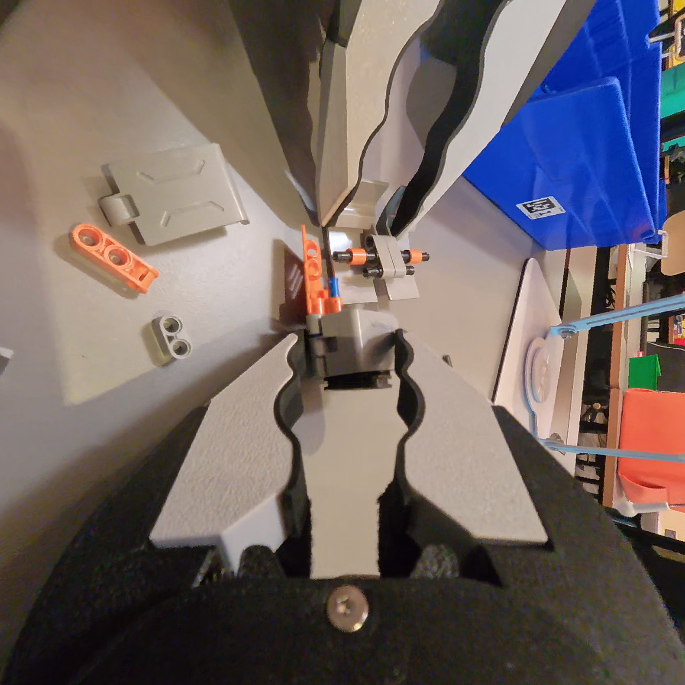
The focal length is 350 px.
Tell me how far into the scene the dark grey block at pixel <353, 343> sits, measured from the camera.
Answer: 13.2cm.
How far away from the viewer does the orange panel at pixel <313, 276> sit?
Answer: 14.9cm.
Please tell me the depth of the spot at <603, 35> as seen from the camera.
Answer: 36.8cm.
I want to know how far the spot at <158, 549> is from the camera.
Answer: 5.9cm.
